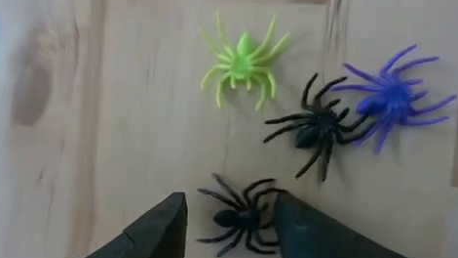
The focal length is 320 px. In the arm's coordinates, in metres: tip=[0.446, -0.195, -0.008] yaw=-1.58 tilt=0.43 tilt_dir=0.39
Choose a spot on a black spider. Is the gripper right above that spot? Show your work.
Black spider: pixel (239, 216)
Spot straight below the gripper: (236, 208)
Error right in the picture ≈ 0.001 m
Error up in the picture ≈ -0.003 m
Picture right, in the arm's axes = (cos(yaw), sin(yaw)) = (cos(-1.58), sin(-1.58)) = (-0.009, -1.000)
Picture up, in the arm's axes = (-sin(yaw), cos(yaw)) = (1.000, -0.009)
Move = error right × picture right + error up × picture up = 0.001 × (-0.009, -1.000) + (-0.003) × (1.000, -0.009) = (-0.003, -0.001) m
New position = tip + move = (0.446, -0.195) + (-0.003, -0.001) = (0.443, -0.196) m
Length of the move = √((-0.003)² + (-0.001)²) = 0.003 m
Lined up (within 0.02 m)? 0.003 < 0.02, so yes
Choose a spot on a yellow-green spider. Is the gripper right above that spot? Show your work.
Yellow-green spider: pixel (243, 64)
Spot straight below the gripper: (236, 208)
Error right in the picture ≈ 0.004 m
Error up in the picture ≈ 0.049 m
Picture right, in the arm's axes = (cos(yaw), sin(yaw)) = (cos(-1.58), sin(-1.58)) = (-0.009, -1.000)
Picture up, in the arm's axes = (-sin(yaw), cos(yaw)) = (1.000, -0.009)
Move = error right × picture right + error up × picture up = 0.004 × (-0.009, -1.000) + 0.049 × (1.000, -0.009) = (0.049, -0.004) m
New position = tip + move = (0.446, -0.195) + (0.049, -0.004) = (0.495, -0.199) m
Length of the move = √(0.049² + (-0.004)²) = 0.049 m
Lined up (within 0.02 m)? 0.049 ≥ 0.02, so no
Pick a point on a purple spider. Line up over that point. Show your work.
Purple spider: pixel (390, 96)
Spot straight below the gripper: (236, 208)
Error right in the picture ≈ 0.051 m
Error up in the picture ≈ 0.036 m
Picture right, in the arm's axes = (cos(yaw), sin(yaw)) = (cos(-1.58), sin(-1.58)) = (-0.009, -1.000)
Picture up, in the arm's axes = (-sin(yaw), cos(yaw)) = (1.000, -0.009)
Move = error right × picture right + error up × picture up = 0.051 × (-0.009, -1.000) + 0.036 × (1.000, -0.009) = (0.036, -0.051) m
New position = tip + move = (0.446, -0.195) + (0.036, -0.051) = (0.482, -0.246) m
Length of the move = √(0.036² + (-0.051)²) = 0.062 m
Lined up to begin with (within 0.02 m)? 0.062 ≥ 0.02, so no
